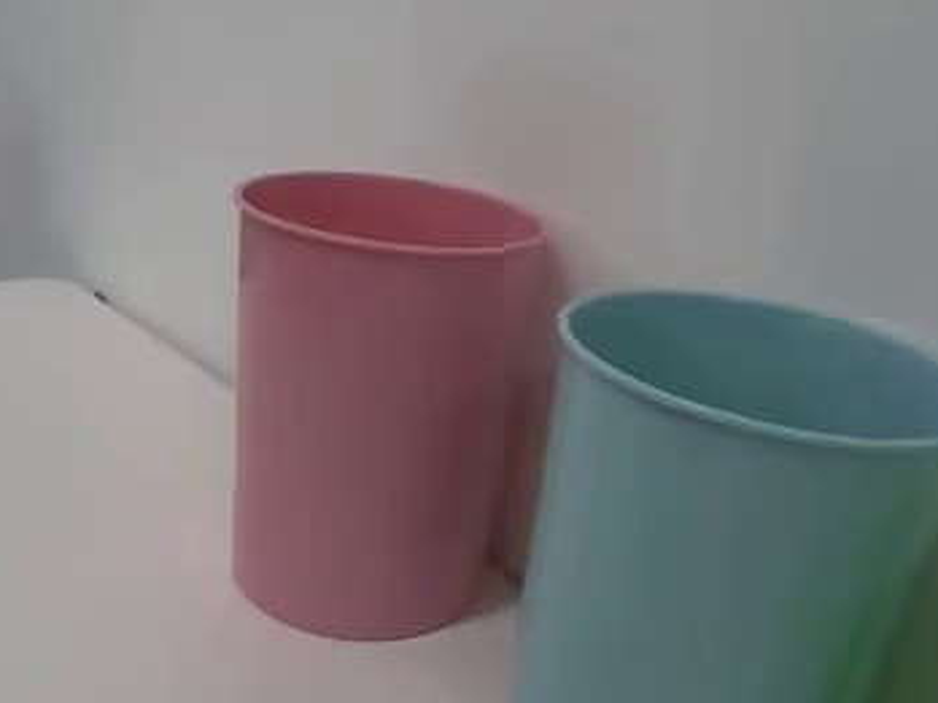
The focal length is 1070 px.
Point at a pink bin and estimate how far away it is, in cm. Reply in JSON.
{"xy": [378, 408], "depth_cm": 52.1}
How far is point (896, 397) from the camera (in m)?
0.45
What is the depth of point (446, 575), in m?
0.59
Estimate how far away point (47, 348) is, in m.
0.90
